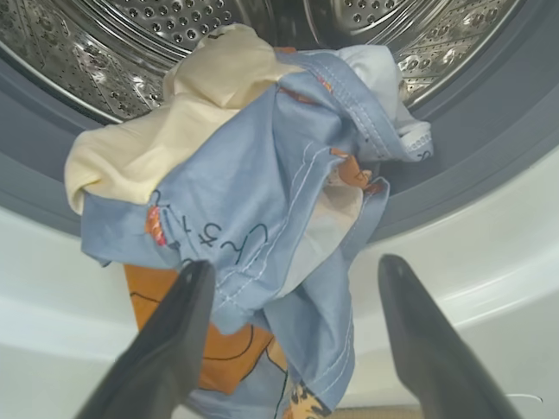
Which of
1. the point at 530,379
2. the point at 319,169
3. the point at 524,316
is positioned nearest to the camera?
the point at 319,169

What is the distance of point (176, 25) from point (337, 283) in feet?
1.381

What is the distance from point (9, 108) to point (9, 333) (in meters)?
0.122

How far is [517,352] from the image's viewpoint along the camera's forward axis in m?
0.277

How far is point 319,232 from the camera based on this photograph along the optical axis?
180mm

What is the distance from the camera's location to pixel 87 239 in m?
0.173

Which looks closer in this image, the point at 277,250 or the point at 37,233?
the point at 277,250

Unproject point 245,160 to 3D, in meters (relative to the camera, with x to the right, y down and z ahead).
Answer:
(-0.013, -0.020, 0.170)

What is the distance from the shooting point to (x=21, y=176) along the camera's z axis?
197 millimetres

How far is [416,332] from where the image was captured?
7.8 centimetres

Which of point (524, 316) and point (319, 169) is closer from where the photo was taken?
point (319, 169)

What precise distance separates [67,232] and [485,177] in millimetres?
199

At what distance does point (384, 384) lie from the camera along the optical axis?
0.303 metres

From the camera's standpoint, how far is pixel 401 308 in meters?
0.084

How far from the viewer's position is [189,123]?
0.192m

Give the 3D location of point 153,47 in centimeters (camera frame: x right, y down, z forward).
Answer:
(-15.0, -19.3, 50.6)

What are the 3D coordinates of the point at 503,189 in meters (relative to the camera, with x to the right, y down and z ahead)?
(0.107, -0.009, 0.197)

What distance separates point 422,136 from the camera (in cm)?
18.9

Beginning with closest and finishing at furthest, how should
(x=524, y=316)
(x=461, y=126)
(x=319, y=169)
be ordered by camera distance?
(x=319, y=169), (x=461, y=126), (x=524, y=316)

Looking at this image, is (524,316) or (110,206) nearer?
(110,206)

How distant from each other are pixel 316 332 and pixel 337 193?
0.206 ft

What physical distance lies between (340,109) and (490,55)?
0.091 m
